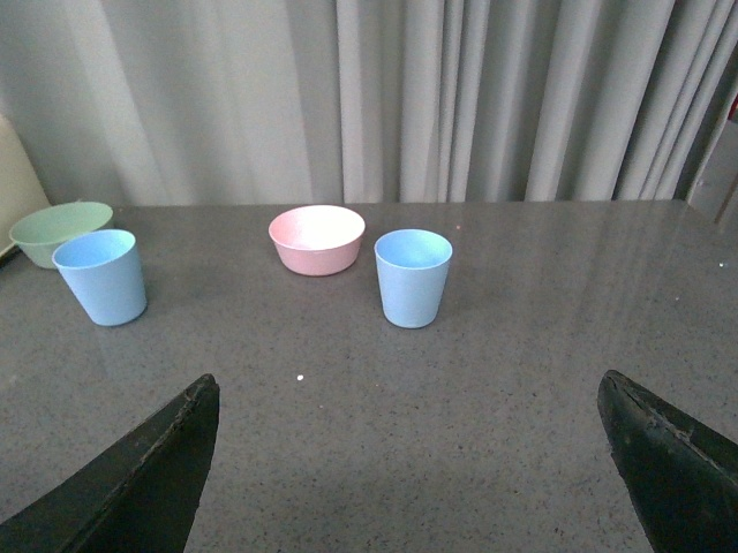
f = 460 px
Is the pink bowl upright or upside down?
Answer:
upright
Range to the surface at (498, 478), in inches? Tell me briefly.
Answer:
About 13.2 inches.
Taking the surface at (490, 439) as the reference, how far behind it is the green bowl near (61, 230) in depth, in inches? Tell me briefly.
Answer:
By about 10.5 inches.
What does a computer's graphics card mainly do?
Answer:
It produces the images that are shown on the screen.
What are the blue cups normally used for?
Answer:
holding drinks
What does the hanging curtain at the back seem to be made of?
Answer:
fabric
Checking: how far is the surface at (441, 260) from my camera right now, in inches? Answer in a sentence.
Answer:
That's 18.4 inches.
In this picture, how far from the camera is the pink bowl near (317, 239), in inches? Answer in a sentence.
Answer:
It's 24.9 inches away.
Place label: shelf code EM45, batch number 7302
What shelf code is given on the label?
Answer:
EM45
